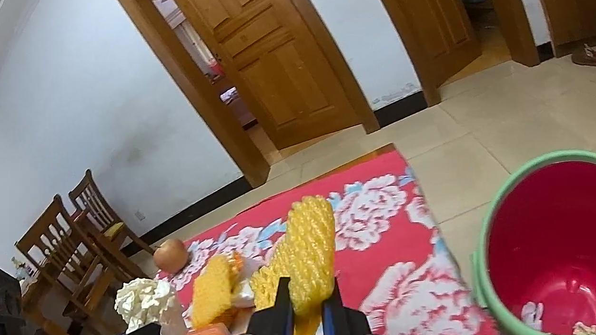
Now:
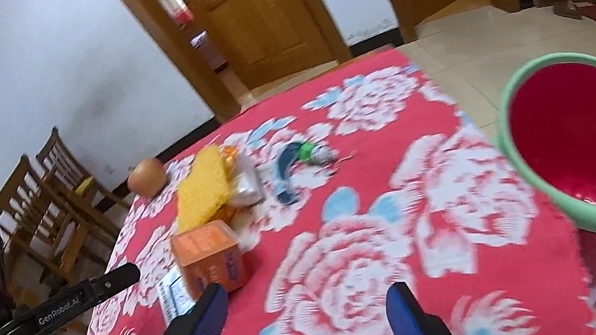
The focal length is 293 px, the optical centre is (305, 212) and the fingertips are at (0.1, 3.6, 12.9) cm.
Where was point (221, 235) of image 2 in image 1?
out of view
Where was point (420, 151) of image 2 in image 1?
[391, 279]
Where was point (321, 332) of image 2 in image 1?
out of view
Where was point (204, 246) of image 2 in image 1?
out of view
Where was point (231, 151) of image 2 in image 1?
[238, 260]
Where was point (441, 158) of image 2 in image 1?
[406, 289]
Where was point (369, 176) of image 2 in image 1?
[347, 297]
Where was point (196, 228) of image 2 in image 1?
[204, 327]
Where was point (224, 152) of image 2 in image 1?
[232, 258]
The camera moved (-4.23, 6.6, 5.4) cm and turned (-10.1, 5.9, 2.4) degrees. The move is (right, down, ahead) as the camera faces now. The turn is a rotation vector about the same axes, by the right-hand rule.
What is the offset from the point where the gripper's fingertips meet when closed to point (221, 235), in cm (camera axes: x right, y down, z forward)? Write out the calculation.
Match in image 1: out of view, so can't triangulate
Depth by eye ≈ 22.5 cm
Right of the camera ≈ -6.6 cm
Down from the camera ≈ 1.8 cm
Offset = (right, down, depth) - fingertips = (-6.6, 1.8, 22.5) - (0.1, 3.6, 12.9) = (-6.7, -1.8, 9.6) cm
Between the fingers? no
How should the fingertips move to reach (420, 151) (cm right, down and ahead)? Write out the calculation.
Match in image 1: (391, 279)
Lens distortion: too large to triangulate
Depth by eye ≈ 23.7 cm
Right of the camera ≈ 10.0 cm
Down from the camera ≈ -5.3 cm
Offset = (right, down, depth) - fingertips = (10.0, -5.3, 23.7) - (0.1, 3.6, 12.9) = (9.9, -8.9, 10.8) cm
Between the fingers? no
